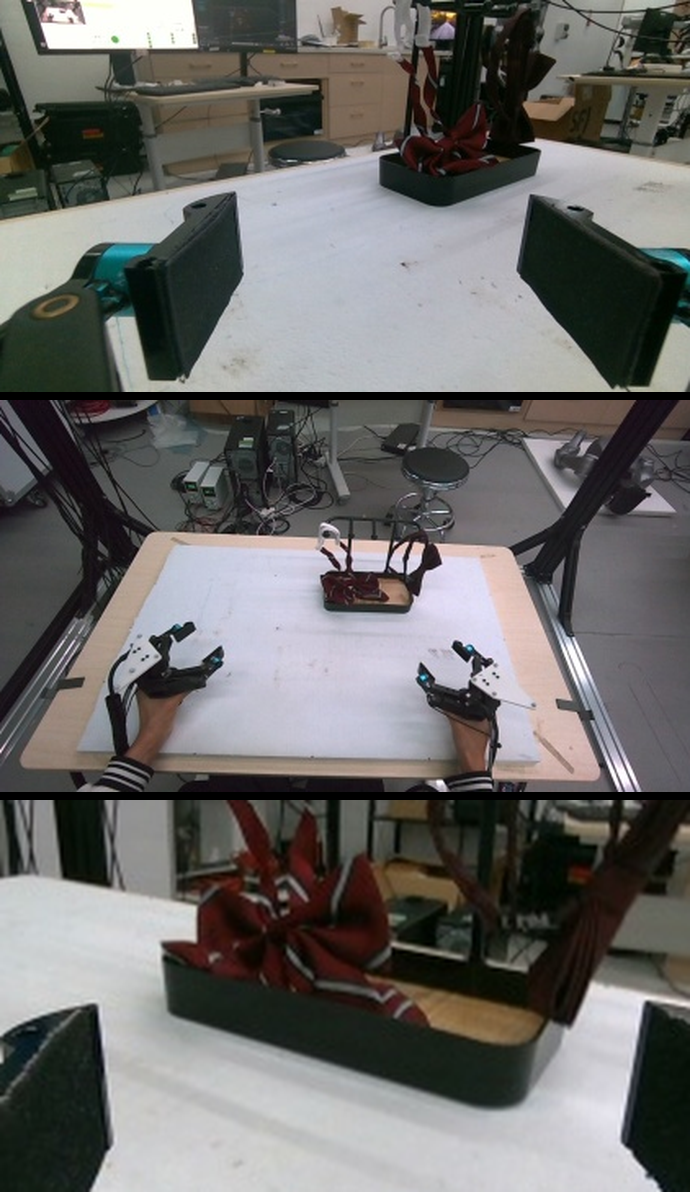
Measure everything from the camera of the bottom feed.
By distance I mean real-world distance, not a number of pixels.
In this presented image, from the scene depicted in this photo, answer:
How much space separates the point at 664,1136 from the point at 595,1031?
275 millimetres

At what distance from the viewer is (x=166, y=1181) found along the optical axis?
8.47 inches

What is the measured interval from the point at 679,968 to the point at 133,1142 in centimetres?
261.4

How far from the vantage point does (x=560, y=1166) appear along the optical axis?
0.24m

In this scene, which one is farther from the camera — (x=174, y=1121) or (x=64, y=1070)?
(x=174, y=1121)

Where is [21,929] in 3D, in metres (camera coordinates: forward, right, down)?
(0.486, -0.251, -0.051)

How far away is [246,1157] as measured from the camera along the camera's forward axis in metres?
0.23

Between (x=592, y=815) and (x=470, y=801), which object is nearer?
(x=592, y=815)

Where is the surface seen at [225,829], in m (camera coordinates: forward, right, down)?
(3.087, -0.577, -0.798)

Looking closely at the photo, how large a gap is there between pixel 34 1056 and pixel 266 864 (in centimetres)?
28.9

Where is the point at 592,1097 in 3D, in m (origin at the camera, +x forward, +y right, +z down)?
(0.287, 0.106, 0.044)

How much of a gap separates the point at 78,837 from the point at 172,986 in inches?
47.96

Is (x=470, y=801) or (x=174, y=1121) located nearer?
(x=174, y=1121)

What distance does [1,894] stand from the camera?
59.8 centimetres

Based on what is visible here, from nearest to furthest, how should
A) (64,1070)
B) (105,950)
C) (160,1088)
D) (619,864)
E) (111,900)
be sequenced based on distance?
(64,1070) → (619,864) → (160,1088) → (105,950) → (111,900)

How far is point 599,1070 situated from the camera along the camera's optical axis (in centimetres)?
31.2

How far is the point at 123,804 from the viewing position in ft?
7.64

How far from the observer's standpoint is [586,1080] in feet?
0.99

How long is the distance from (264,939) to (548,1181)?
19.0 cm

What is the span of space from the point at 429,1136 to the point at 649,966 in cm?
271.5

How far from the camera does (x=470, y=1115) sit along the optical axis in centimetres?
26.7

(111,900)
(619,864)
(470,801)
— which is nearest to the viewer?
(619,864)

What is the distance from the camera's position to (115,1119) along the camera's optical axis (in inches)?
9.81
